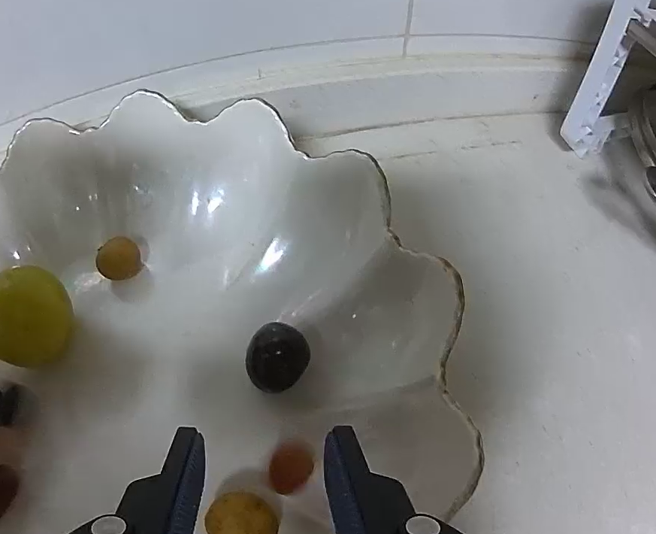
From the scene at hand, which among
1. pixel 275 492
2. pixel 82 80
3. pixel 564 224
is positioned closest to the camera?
pixel 275 492

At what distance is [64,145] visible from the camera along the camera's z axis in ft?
0.686

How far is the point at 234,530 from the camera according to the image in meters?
0.148

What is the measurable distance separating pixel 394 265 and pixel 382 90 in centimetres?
15.7

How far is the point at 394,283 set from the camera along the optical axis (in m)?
0.177

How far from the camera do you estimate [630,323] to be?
0.779ft

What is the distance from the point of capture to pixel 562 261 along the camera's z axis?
0.258 meters

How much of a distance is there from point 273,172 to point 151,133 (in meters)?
0.068

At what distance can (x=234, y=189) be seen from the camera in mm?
217

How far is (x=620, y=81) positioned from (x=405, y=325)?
0.771 feet

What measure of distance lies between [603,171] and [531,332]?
0.169 meters

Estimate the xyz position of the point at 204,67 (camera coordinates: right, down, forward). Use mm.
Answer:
(-68, -118, 246)

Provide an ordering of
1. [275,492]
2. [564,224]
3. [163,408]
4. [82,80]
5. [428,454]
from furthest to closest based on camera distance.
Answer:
[564,224] > [82,80] > [163,408] > [275,492] > [428,454]

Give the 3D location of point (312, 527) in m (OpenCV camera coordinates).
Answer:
(-0.004, 0.096, 0.153)

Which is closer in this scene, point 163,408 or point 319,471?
point 319,471

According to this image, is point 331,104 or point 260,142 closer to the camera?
point 260,142

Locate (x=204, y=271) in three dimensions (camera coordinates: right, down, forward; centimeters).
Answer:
(-6.1, 0.2, 22.4)

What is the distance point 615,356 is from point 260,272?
7.97 inches

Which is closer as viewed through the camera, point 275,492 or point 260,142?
point 275,492

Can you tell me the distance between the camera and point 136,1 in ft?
0.646

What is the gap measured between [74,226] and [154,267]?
0.051m

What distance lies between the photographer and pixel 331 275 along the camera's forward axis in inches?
7.81

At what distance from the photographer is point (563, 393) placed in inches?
8.35
